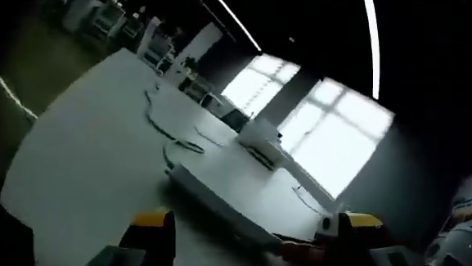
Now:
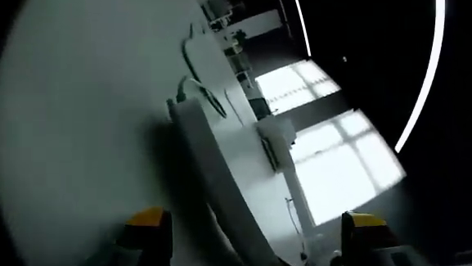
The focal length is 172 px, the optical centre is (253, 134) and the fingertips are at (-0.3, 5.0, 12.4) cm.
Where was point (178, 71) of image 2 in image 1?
[156, 143]
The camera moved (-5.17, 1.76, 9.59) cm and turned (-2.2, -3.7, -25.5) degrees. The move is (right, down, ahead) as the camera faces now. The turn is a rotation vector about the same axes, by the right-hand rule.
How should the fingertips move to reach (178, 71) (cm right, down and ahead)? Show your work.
Same point in image 1: (156, 143)
Lens distortion: large, but it mostly cancels out here
With the camera's turn undone = (156, 143) rotated by (2.2, 3.7, 25.5) degrees = (176, 97)
Disparity in y = 97 − 71 = 26 px
Pixels from centre = 97 − 134 = -37 px
Depth = (focal length × move down − pixels from centre × move ahead) ÷ disparity = (172 × 1.76 − (-37) × 9.59) ÷ 26 = (302.72 − (-354.83)) ÷ 26 = 657.55 ÷ 26 = 25.3 cm
Right of the camera ≈ -12.4 cm
Down from the camera ≈ -10.4 cm
Offset = (right, down, depth) − fingertips = (-12.4, -10.4, 25.3) − (-0.3, 5.0, 12.4) = (-12.1, -15.4, 12.9) cm
Between the fingers? no
